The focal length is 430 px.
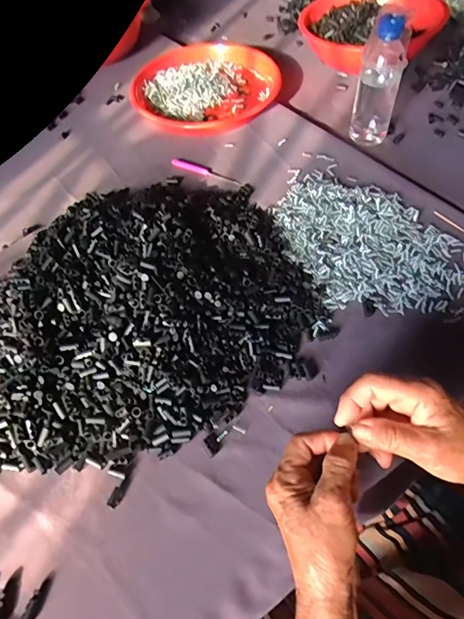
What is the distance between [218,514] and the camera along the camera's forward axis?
38.3 centimetres

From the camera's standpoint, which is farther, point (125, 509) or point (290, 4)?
point (290, 4)

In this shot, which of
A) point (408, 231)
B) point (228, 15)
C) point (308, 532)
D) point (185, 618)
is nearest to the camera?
point (308, 532)

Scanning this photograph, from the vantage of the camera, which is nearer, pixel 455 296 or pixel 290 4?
pixel 455 296

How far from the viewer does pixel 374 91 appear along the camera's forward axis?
23.59 inches

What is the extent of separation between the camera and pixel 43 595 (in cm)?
35.4

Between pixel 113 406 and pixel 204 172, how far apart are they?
377mm

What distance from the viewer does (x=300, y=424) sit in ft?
1.393

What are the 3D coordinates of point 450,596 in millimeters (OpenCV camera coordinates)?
(184, 242, 360)

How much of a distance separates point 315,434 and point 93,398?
22.1 centimetres

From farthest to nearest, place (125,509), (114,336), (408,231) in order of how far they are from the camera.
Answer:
(408,231), (114,336), (125,509)

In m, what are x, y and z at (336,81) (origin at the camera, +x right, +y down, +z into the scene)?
(0.190, -0.413, 0.776)

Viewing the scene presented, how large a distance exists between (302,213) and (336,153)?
146mm

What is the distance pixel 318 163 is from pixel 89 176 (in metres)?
0.343

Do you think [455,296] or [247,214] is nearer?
[455,296]

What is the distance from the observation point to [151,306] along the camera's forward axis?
45.8 cm

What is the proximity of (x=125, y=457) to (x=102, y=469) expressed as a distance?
23mm

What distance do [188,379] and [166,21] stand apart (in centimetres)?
92.2

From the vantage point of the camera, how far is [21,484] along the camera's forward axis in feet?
1.324

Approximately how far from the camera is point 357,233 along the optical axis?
54.9 cm

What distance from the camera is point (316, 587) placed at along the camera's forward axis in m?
0.273

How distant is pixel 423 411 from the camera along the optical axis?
31.3 centimetres

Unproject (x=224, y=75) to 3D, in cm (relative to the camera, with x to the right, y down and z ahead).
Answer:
(-1.4, -41.5, 75.9)
